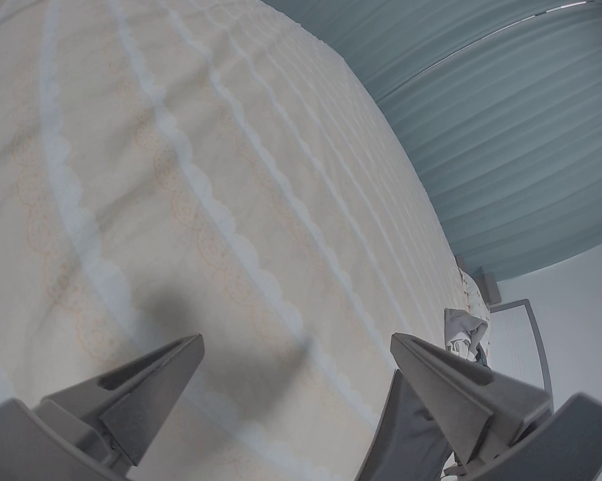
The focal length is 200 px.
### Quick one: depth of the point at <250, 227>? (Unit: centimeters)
14.2

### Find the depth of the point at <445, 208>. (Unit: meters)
1.285

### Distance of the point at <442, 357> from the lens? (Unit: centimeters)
5.8

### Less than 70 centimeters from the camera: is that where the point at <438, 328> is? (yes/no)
yes

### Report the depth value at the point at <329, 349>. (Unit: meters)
0.156

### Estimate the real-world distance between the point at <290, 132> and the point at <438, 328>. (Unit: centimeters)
51.9

